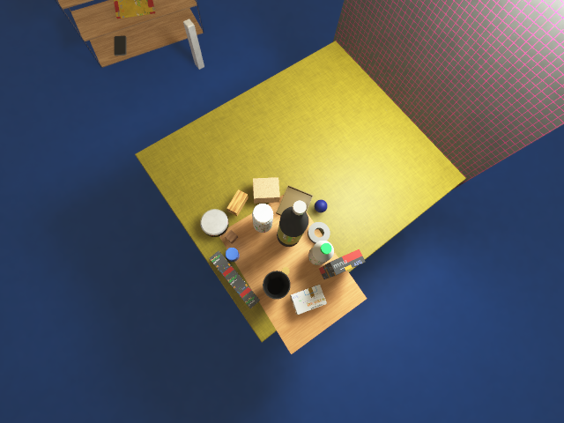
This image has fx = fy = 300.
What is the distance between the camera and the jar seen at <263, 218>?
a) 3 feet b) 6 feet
a

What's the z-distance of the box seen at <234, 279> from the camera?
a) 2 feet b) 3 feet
b

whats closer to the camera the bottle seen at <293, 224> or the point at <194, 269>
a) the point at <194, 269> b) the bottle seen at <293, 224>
b

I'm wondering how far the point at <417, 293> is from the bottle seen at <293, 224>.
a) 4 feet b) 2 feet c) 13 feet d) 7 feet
a

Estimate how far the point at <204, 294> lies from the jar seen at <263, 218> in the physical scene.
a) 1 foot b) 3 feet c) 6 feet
b

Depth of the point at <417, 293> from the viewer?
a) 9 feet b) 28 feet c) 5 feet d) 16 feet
c

